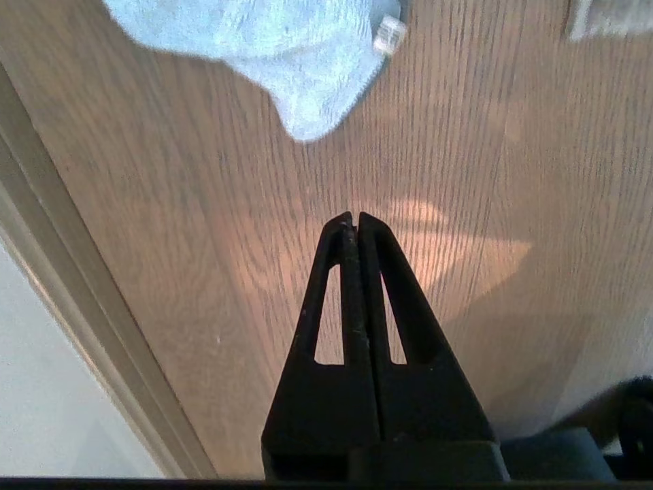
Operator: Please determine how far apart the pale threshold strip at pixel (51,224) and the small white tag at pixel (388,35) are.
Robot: 30.4cm
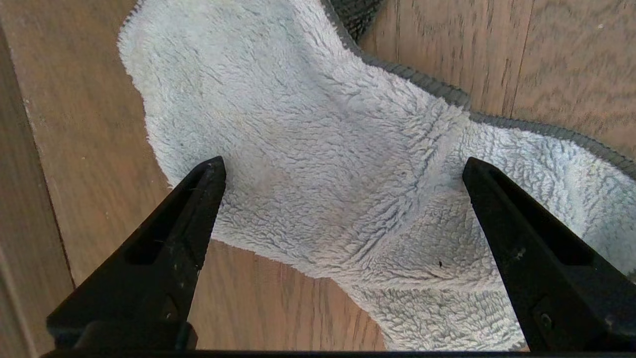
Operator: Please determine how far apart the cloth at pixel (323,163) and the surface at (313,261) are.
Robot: 3.9cm
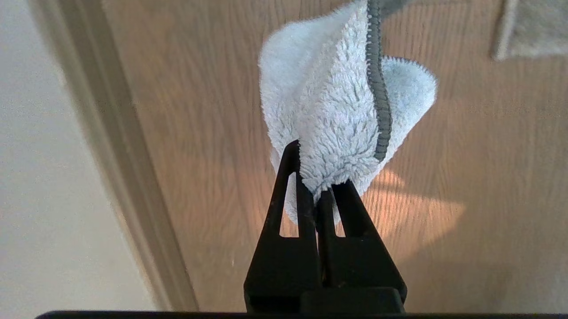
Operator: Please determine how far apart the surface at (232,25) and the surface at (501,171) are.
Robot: 34.6cm
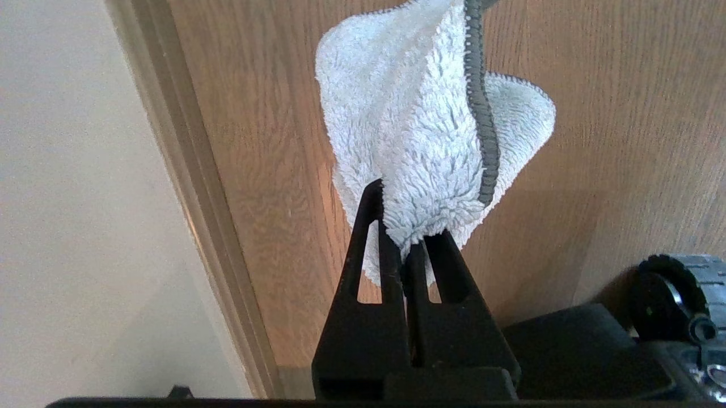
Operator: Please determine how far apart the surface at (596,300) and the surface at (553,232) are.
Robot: 14.9cm
